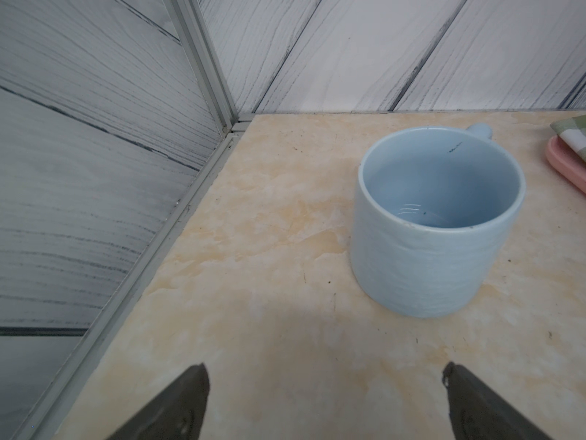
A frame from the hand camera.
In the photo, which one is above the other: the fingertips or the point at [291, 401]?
the fingertips
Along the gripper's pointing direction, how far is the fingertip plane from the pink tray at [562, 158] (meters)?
approx. 0.187 m
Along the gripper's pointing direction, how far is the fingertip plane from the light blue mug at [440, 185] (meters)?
approx. 0.124 m
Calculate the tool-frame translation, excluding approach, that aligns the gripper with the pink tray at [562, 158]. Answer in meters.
right by 0.245 m / up by 0.038 m
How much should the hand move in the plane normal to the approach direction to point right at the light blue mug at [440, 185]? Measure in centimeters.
right by 9.6 cm / up by 3.1 cm
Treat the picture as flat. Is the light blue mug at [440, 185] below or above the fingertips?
above
